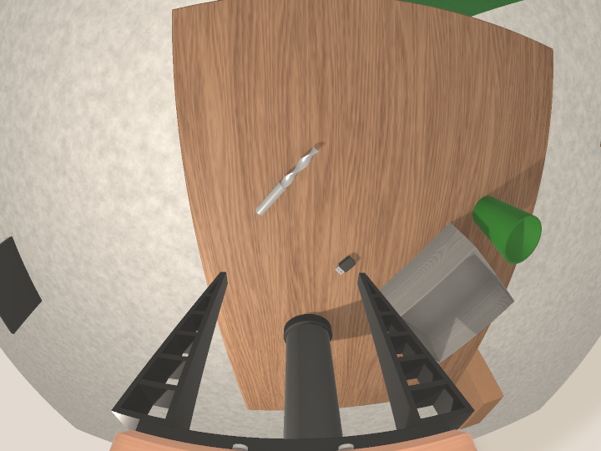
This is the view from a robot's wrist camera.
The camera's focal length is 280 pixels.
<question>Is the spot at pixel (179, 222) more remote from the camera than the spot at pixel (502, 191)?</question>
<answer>Yes</answer>
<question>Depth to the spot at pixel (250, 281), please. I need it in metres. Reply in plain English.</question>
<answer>The depth is 0.45 m.</answer>
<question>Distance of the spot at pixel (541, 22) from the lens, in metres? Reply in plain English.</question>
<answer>Around 0.80 m.</answer>
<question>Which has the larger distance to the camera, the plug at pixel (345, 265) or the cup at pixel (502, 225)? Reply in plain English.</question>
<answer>The plug is the more distant one.</answer>
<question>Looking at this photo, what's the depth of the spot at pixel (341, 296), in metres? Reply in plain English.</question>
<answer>Estimated at 0.46 m.</answer>
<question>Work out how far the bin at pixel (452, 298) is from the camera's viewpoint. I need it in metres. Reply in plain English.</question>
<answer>Looks like 0.48 m.</answer>
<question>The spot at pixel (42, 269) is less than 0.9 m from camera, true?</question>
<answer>No</answer>
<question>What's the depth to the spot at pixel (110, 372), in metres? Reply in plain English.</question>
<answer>I'd estimate 1.91 m.</answer>
